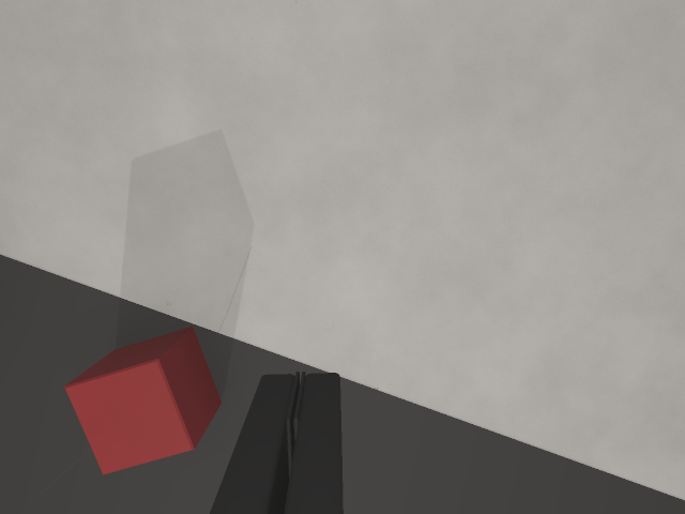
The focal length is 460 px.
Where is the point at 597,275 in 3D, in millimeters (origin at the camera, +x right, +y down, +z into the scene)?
(149, 11, 270)

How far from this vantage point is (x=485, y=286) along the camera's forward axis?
0.27 m

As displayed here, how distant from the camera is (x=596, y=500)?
29.5cm

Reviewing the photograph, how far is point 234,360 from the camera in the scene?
11.19 inches

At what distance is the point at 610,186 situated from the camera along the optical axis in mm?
261

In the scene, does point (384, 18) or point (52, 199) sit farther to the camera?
point (52, 199)

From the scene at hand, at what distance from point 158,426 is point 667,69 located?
328 mm

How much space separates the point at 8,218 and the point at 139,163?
8.7 centimetres

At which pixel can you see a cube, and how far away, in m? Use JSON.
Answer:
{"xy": [146, 401], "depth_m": 0.234}

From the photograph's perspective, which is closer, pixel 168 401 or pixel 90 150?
pixel 168 401

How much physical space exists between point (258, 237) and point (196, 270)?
0.04 meters

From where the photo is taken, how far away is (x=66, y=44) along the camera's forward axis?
0.26 m

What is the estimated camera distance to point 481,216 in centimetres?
26.6

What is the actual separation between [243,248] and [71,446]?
0.17 metres

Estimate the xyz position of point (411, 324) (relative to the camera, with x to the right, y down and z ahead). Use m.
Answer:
(0.041, 0.041, 0.278)

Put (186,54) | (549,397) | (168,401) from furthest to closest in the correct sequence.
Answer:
1. (549,397)
2. (186,54)
3. (168,401)

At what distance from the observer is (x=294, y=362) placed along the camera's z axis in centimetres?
28.4

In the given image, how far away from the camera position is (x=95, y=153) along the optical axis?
265 mm
